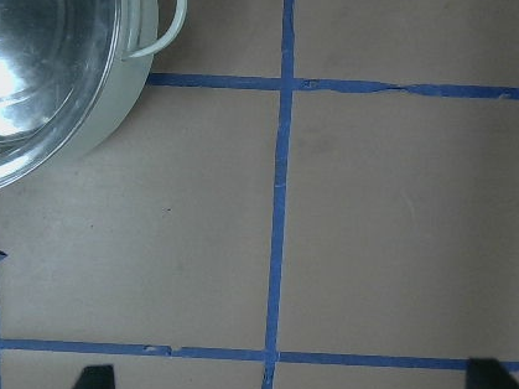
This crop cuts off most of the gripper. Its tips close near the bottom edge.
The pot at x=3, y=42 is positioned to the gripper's left.
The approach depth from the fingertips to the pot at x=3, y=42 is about 25 cm.
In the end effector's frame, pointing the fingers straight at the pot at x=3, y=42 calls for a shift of 18 cm to the left and 12 cm up.
